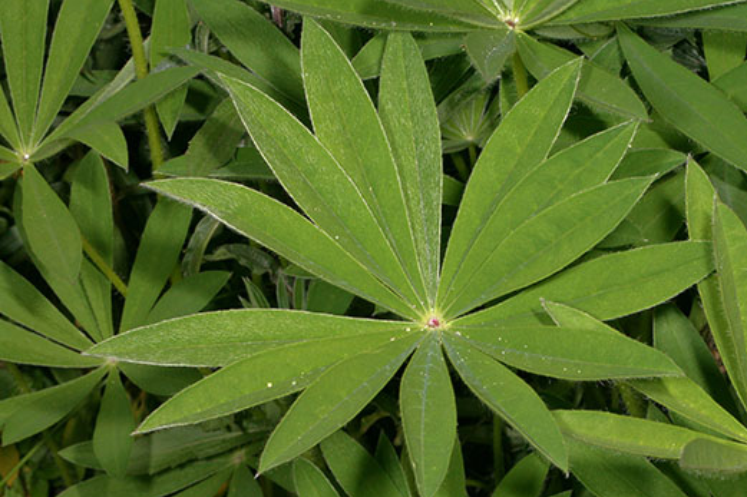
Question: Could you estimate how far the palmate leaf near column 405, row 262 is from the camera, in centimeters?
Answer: About 34.4 centimeters.

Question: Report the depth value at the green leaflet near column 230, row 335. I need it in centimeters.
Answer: About 31.8 centimeters.

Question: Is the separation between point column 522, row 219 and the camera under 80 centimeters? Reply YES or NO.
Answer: YES.

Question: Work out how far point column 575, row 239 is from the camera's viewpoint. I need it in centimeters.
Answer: About 32.6 centimeters.

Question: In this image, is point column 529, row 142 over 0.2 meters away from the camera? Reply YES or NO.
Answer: YES.

